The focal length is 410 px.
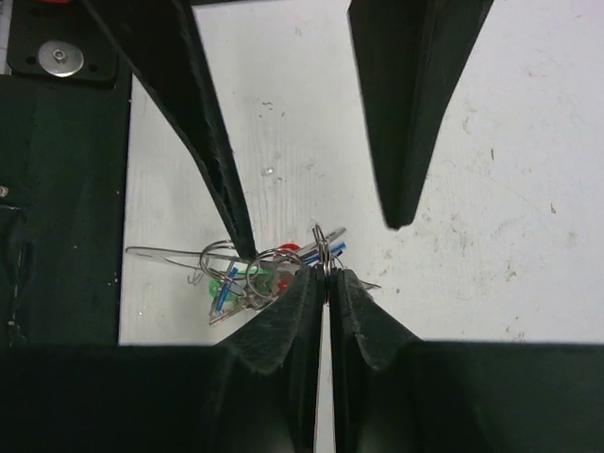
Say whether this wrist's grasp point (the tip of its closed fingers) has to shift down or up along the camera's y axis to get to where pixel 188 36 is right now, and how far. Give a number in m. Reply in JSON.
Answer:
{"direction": "up", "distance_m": 0.054}

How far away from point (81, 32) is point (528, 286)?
457 millimetres

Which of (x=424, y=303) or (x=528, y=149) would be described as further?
(x=528, y=149)

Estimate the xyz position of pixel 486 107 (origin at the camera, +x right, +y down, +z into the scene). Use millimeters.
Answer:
(199, -129, 426)

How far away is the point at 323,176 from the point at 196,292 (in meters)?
0.14

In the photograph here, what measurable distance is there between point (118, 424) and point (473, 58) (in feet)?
1.61

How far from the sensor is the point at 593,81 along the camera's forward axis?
479 millimetres

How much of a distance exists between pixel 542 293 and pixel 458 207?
0.13 m

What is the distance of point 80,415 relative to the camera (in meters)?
0.03

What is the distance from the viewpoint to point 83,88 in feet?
1.06

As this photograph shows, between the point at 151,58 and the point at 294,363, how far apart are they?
0.07 m

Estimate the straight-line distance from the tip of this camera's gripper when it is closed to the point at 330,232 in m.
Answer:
0.21

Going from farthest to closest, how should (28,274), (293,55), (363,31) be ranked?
(293,55)
(28,274)
(363,31)

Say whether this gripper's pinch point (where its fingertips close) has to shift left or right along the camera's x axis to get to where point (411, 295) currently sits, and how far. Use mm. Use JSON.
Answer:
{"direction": "right", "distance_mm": 91}

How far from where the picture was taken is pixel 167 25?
0.08 metres

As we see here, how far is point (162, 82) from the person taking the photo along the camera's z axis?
0.08 metres

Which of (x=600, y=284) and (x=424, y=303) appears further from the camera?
(x=600, y=284)

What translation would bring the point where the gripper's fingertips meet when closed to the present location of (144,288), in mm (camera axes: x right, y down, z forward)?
(-123, 27, 161)

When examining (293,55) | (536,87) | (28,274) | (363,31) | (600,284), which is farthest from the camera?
(536,87)

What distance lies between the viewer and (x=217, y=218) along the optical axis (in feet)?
1.09

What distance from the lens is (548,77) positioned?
18.07 inches

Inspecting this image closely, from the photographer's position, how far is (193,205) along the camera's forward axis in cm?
33.0

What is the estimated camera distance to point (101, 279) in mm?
304

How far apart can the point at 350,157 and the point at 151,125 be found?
0.17 meters

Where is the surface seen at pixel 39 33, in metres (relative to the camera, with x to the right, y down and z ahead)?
(-0.196, -0.145, 0.319)

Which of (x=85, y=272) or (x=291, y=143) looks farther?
(x=291, y=143)

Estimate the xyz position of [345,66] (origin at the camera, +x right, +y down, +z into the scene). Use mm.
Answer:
(43, -153, 390)
